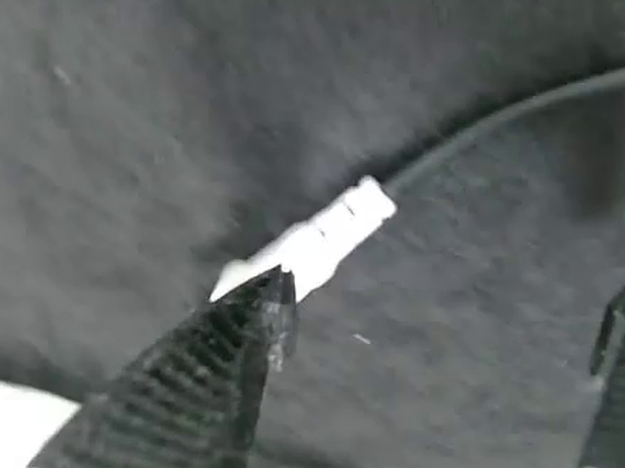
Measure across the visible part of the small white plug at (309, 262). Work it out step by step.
True size ≈ 1.5 cm
Endpoints: (287, 228), (323, 284)
Size in the image = √((323 - 287)² + (284 - 228)²) = 67 px
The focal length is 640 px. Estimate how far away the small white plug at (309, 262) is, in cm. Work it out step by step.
Distance from the camera = focal length · true size / size in the image = 640 · 1.5 / 67 = 14.3 cm
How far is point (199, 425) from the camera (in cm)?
9.0
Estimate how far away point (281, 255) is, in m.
0.135
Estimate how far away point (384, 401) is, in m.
0.154
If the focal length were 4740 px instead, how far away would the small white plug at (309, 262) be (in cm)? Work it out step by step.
Distance from the camera = focal length · true size / size in the image = 4740 · 1.5 / 67 = 106.1 cm
